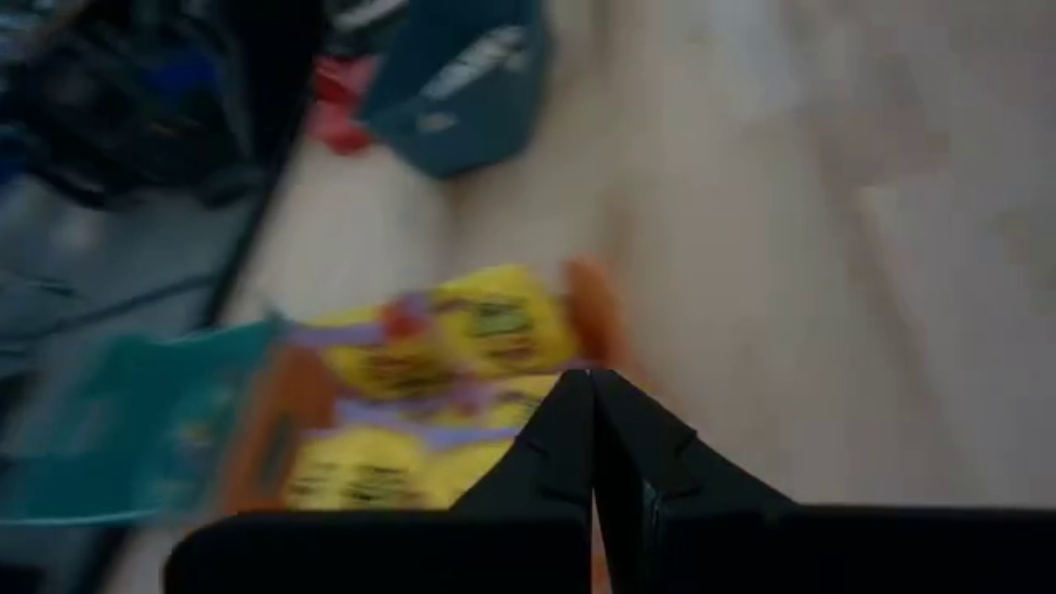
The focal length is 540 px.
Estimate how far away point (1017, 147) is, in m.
0.25
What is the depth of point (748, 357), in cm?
25.4
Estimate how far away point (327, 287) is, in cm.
45.5
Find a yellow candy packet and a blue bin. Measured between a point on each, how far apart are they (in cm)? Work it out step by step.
Yellow candy packet: pixel (504, 327), depth ≈ 25.9 cm
Blue bin: pixel (489, 113), depth ≈ 38.8 cm
Offset across the image ≈ 15.1 cm
Depth offset = 38.8 − 25.9 = 12.9 cm
Distance = √(offset across the image² + depth offset²) = √(15.1² + 12.9²) = 19.9 cm
